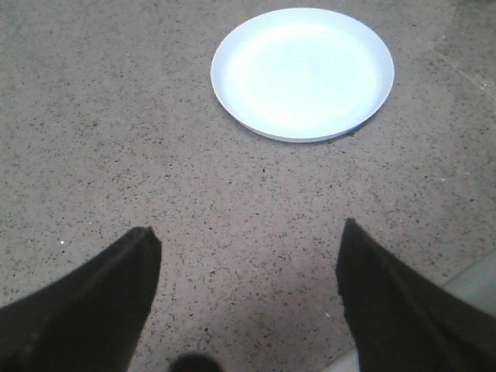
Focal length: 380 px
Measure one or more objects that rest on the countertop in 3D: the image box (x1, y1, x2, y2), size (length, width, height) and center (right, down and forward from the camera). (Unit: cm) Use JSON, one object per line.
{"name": "white plate", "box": [211, 8, 394, 142], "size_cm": [17.5, 17.5, 1.8], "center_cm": [5.5, -12.0, 39.7]}

